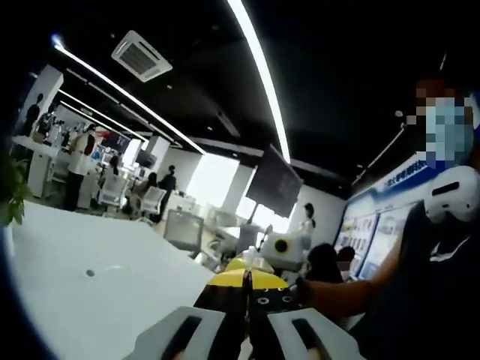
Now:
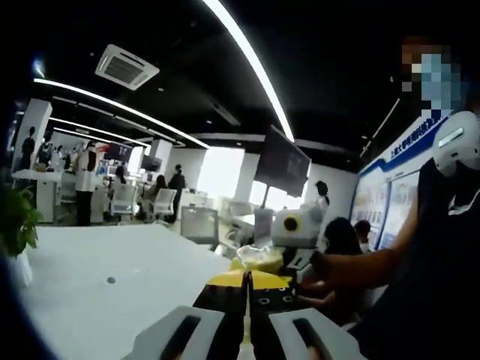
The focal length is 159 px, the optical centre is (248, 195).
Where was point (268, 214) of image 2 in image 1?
[254, 230]
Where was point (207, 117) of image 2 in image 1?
[209, 123]
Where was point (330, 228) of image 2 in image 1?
[314, 253]
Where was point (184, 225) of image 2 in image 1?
[168, 227]
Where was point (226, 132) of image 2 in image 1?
[224, 141]
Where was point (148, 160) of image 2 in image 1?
[144, 156]
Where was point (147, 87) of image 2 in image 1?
[157, 82]
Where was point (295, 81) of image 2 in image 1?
[301, 102]
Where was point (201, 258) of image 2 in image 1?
[181, 264]
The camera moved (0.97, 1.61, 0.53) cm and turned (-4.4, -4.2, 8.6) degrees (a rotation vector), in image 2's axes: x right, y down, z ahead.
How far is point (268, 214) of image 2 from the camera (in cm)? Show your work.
Match in image 1: (254, 230)
Lens distortion: small
Without the rotation = (254, 230) rotated by (4.4, 4.2, -8.6) degrees = (270, 215)
Disparity in x = 270 - 268 = 2 px, too small to triangulate
Depth: about 118.9 cm
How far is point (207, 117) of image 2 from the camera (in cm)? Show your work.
Match in image 1: (209, 123)
Lens distortion: too large to triangulate
Depth: about 374.8 cm
